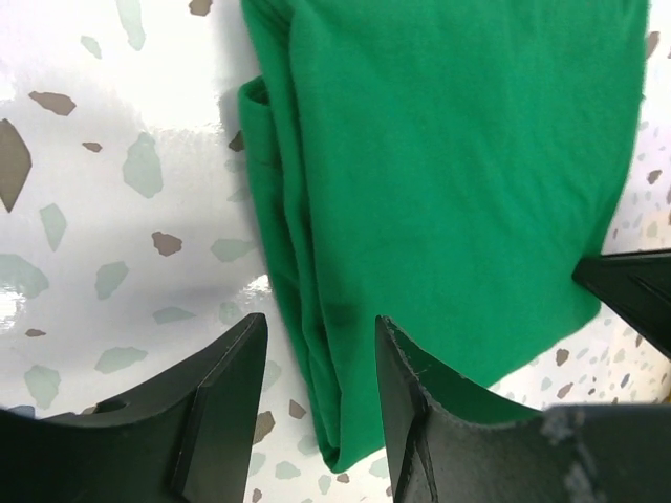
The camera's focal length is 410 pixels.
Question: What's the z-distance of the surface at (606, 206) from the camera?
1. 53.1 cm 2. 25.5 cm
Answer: 2. 25.5 cm

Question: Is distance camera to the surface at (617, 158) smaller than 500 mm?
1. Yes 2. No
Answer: 1. Yes

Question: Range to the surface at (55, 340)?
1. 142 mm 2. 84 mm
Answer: 1. 142 mm

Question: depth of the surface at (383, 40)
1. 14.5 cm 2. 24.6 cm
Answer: 1. 14.5 cm

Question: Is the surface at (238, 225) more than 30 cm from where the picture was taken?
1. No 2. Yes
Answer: 1. No

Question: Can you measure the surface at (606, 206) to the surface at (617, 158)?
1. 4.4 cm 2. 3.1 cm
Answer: 2. 3.1 cm

